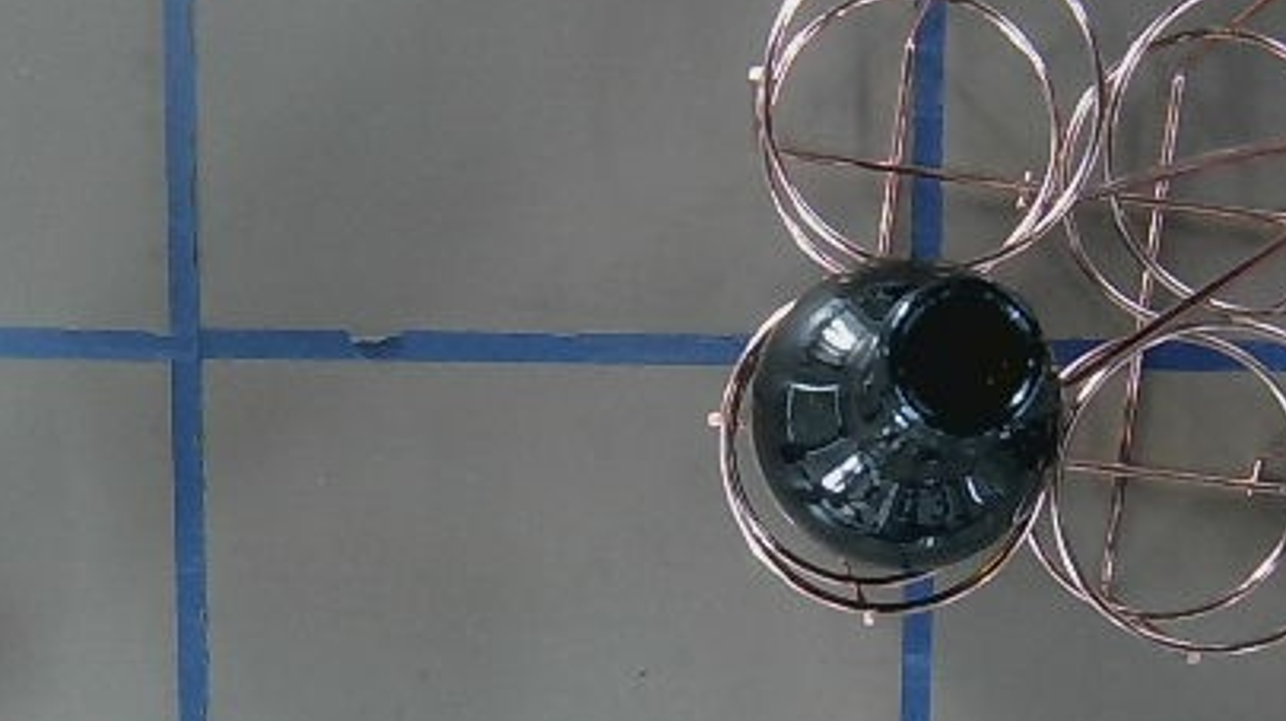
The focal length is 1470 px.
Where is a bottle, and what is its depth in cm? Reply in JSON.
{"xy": [906, 404], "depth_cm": 23.5}
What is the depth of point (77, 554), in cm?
49.2
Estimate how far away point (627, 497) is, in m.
0.491
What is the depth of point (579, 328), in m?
0.485
